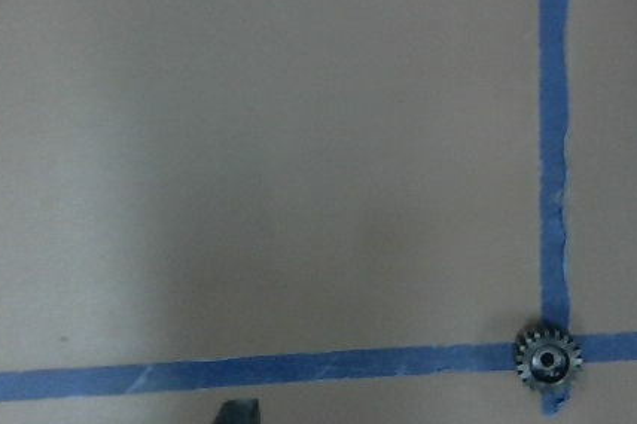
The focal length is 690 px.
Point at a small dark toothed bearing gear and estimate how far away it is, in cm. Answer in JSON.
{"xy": [546, 351], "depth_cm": 21.8}
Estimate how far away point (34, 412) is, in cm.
21.4
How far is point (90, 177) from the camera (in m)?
0.207
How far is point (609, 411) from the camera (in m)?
0.222
